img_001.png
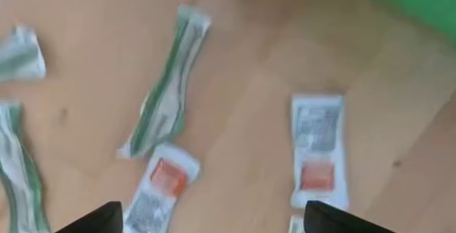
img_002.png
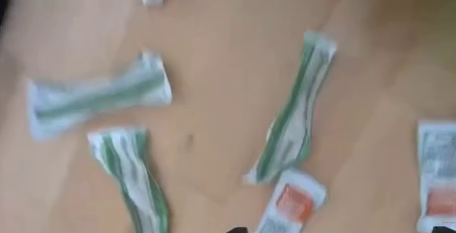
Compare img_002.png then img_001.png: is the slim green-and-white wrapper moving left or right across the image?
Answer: left
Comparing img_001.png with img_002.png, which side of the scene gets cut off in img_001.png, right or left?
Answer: left
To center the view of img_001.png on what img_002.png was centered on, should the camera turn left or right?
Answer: left
